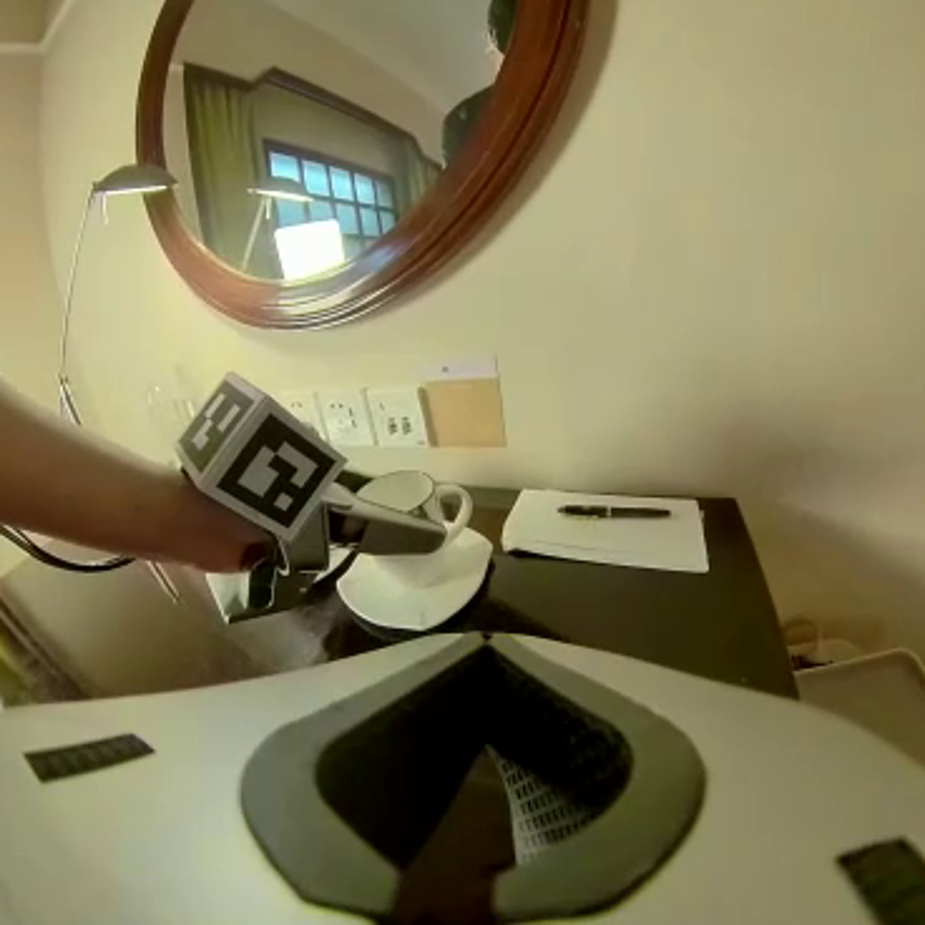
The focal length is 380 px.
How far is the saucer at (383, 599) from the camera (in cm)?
36.2
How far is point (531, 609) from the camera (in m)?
0.31
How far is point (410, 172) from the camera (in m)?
0.37
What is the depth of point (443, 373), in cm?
47.3
